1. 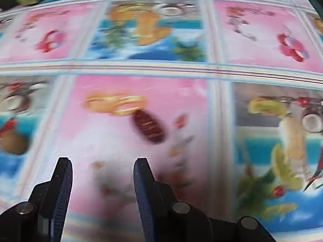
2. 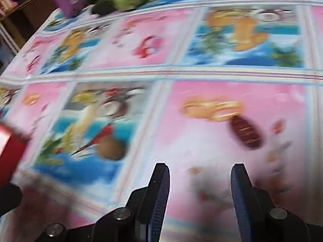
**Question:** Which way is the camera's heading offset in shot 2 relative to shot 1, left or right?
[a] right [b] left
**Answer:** b

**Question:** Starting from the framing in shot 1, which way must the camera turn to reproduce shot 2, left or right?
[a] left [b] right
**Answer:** a

